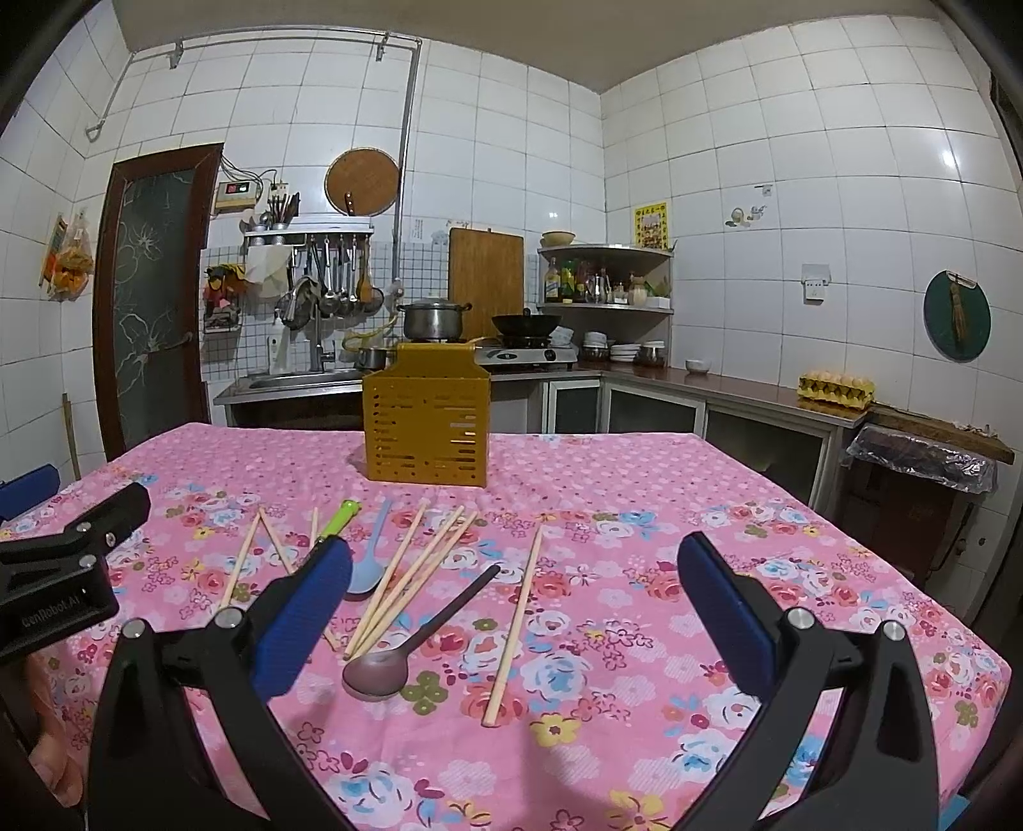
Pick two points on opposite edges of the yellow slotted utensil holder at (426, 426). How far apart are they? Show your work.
Real span ≈ 15.4 cm
Edge pixels: (362, 412), (489, 416)
Apparent span = √((489 - 362)² + (416 - 412)²) = 127 px
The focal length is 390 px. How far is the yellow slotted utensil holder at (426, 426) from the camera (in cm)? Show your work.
Distance = focal length · real span / apparent span = 390 · 15.4 / 127 = 47.3 cm
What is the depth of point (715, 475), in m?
0.510
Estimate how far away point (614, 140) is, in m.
2.084
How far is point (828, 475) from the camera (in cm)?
88.4
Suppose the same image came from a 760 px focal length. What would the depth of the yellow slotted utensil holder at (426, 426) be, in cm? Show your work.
Distance = focal length · real span / apparent span = 760 · 15.4 / 127 = 92.2 cm
